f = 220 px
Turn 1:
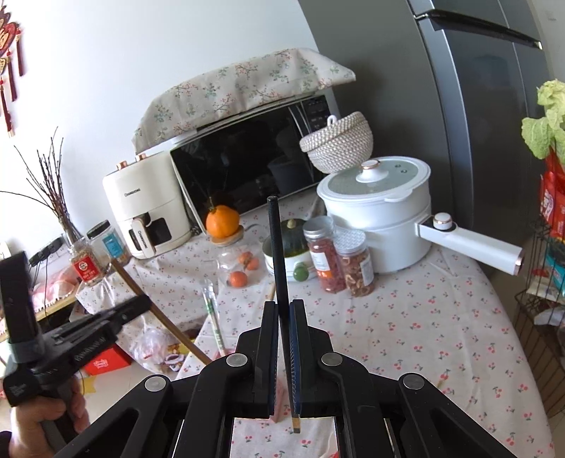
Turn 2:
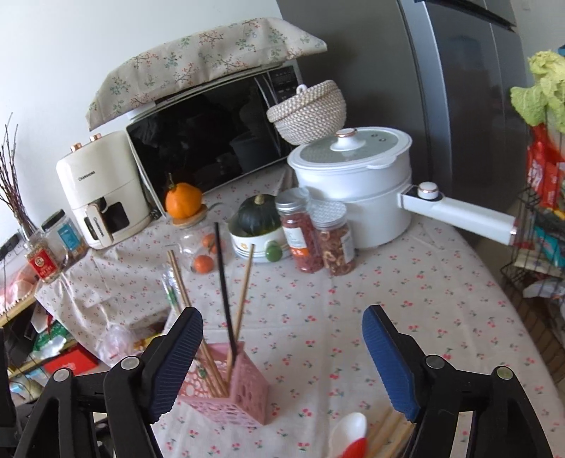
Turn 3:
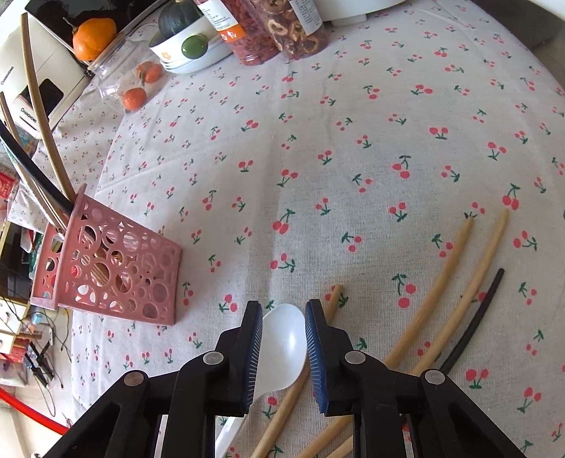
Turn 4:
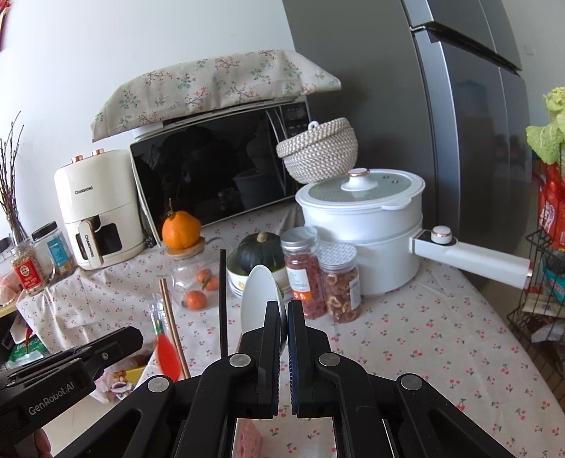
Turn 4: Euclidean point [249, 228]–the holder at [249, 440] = 55 cm
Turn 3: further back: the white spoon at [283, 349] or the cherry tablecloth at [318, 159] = The cherry tablecloth
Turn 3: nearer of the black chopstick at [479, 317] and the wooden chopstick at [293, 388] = The black chopstick
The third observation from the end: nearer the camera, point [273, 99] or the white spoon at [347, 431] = The white spoon at [347, 431]
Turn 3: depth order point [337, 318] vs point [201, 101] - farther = Point [201, 101]
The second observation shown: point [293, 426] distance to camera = 26 cm
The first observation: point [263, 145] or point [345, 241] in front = Point [345, 241]
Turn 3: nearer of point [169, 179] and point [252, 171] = Point [252, 171]
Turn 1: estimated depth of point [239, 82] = 57 cm
